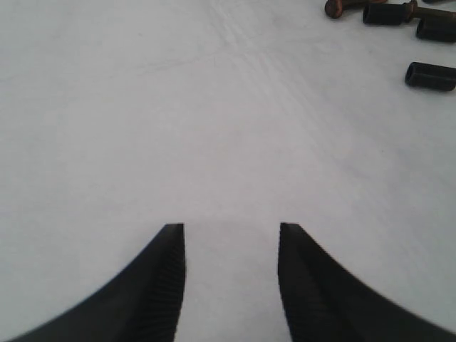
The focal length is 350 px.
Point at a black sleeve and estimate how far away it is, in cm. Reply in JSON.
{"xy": [430, 75], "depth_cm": 27.1}
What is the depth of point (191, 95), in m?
0.272
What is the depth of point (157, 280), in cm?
8.2
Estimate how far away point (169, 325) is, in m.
0.095
